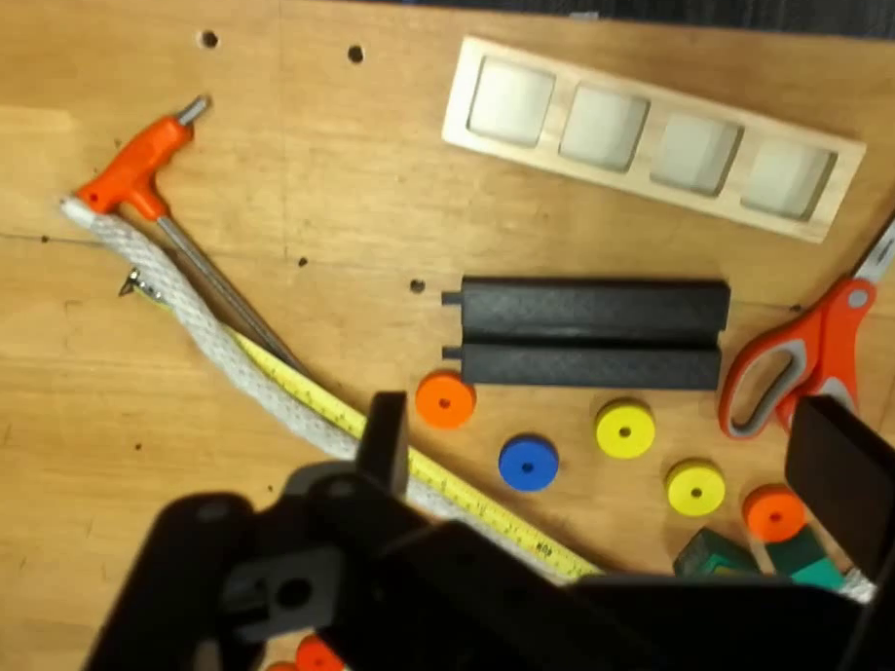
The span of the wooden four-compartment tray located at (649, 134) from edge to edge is 5.6 cm.
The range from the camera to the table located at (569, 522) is 48.4 cm.
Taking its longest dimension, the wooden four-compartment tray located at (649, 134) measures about 22.1 cm.
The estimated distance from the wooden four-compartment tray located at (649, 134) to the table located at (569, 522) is 25.8 cm.
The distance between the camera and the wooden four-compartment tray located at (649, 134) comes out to 38.5 cm.
